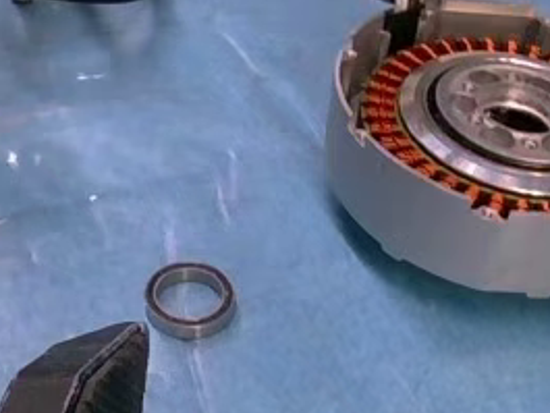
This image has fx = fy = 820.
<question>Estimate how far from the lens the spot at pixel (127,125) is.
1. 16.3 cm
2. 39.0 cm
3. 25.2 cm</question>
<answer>3</answer>
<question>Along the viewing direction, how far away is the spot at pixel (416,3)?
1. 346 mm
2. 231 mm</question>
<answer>2</answer>
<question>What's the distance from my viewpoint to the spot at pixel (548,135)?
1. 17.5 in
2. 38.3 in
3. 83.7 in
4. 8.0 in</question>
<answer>4</answer>
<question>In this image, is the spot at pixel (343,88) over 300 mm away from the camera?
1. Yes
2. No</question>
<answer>2</answer>
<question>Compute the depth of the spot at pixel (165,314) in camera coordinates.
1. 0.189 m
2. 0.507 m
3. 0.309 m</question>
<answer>1</answer>
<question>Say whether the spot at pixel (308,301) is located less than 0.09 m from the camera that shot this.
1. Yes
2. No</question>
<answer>2</answer>
